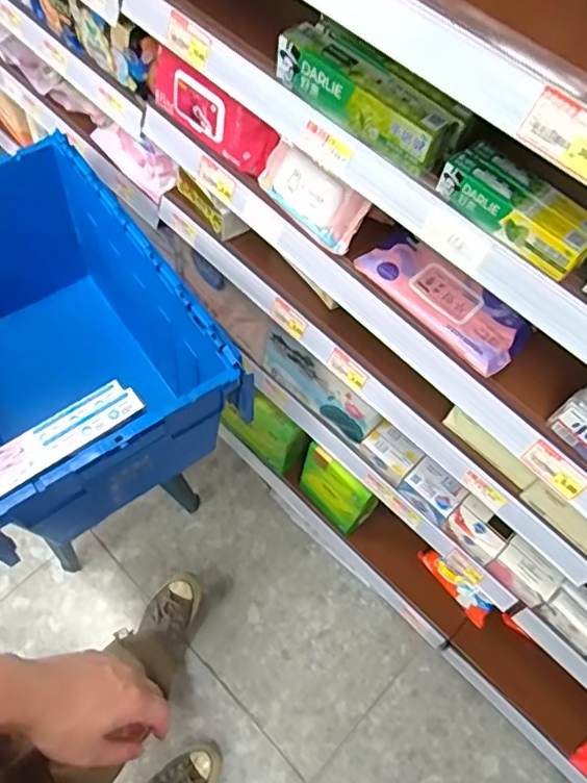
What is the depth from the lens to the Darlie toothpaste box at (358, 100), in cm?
60.0
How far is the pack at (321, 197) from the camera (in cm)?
76.6
